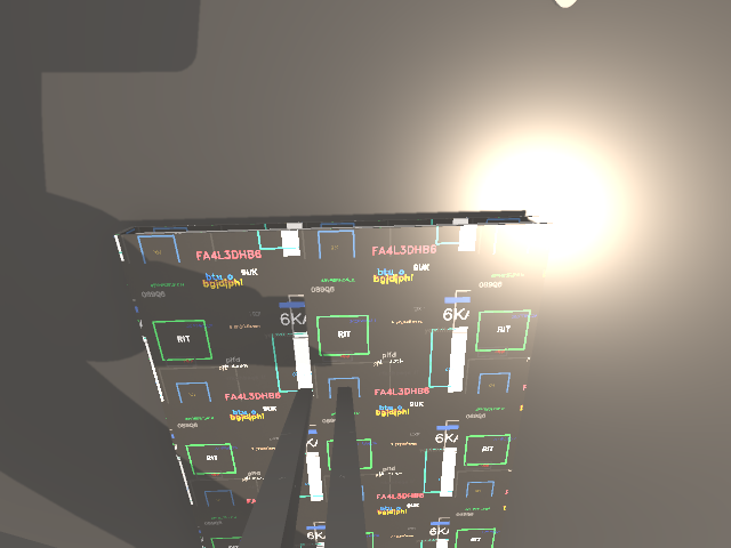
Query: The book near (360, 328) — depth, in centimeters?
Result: 13.9 cm, roughly.
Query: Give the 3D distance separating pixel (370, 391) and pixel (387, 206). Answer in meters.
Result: About 0.074 m.
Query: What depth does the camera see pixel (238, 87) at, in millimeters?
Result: Estimated at 118 mm.
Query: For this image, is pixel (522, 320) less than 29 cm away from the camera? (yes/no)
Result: Yes
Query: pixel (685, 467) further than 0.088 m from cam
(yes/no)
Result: Yes
